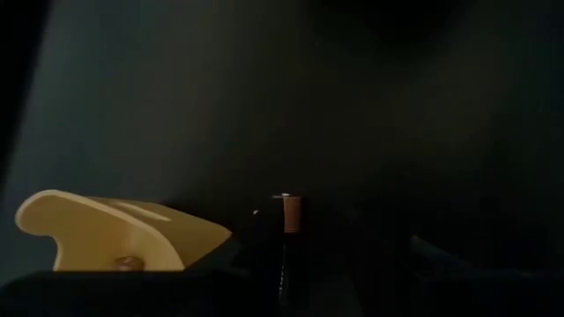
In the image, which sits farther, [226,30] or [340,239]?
[226,30]

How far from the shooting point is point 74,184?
8.12 inches

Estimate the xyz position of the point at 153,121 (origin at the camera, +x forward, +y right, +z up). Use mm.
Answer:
(182, -83, 25)

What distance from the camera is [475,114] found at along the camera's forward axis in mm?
117

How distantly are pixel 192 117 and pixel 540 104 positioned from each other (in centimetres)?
16.6

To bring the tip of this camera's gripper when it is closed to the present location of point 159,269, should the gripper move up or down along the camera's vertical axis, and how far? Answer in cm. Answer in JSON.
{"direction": "down", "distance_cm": 4.3}

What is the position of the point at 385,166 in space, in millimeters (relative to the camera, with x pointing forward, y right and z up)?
(128, 46, -3)

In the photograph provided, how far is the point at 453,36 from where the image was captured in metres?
0.12

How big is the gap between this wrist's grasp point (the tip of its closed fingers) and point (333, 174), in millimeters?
33

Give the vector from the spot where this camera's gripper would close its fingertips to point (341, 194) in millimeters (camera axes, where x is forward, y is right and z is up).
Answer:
(25, 17, 4)

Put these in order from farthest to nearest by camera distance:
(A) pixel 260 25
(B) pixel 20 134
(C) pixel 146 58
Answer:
1. (B) pixel 20 134
2. (C) pixel 146 58
3. (A) pixel 260 25

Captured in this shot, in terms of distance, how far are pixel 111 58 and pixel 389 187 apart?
8.04 inches

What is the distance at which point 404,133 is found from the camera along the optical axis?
0.414ft

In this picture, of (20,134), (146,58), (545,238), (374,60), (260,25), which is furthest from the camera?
(20,134)

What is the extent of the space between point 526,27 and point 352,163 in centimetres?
8.7

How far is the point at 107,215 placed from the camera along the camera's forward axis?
15.3cm

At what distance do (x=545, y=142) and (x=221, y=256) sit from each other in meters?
0.12

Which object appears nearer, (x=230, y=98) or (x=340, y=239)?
(x=340, y=239)

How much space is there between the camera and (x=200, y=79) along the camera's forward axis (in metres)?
0.17

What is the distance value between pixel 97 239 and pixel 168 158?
0.06 metres

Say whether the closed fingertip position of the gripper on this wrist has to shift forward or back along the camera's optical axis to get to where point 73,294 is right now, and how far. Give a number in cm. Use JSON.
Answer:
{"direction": "back", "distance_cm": 7.5}

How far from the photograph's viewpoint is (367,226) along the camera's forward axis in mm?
79

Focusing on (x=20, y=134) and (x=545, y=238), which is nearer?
(x=545, y=238)

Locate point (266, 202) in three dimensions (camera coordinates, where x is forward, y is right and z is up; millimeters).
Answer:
(148, -9, -21)

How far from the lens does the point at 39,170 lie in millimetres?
223

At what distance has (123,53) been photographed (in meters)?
0.20

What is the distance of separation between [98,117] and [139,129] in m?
0.04
